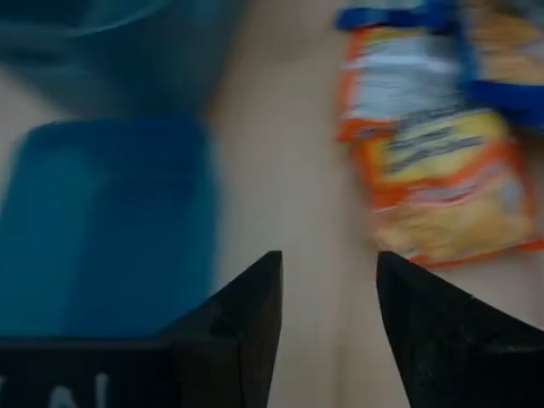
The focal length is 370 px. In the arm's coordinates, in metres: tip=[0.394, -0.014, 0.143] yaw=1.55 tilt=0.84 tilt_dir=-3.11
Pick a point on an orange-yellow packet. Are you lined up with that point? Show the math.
Orange-yellow packet: pixel (449, 186)
Going straight down, the gripper lands at: (333, 342)
Error right in the image ≈ 0.071 m
Error up in the image ≈ 0.081 m
Image right, in the arm's axes = (cos(yaw), sin(yaw)) = (cos(1.55), sin(1.55)) = (0.021, 1.000)
Image up, in the arm's axes = (-sin(yaw), cos(yaw)) = (-1.000, 0.021)
Move = error right · image right + error up · image up = 0.071 · (0.021, 1.000) + 0.081 · (-1.000, 0.021) = (-0.080, 0.073) m
Goal = tip + move = (0.394, -0.014) + (-0.080, 0.073) = (0.314, 0.059) m
Length of the move = √((-0.080)² + 0.073²) = 0.108 m
Lined up (within 0.02 m)? 0.108 ≥ 0.02, so no
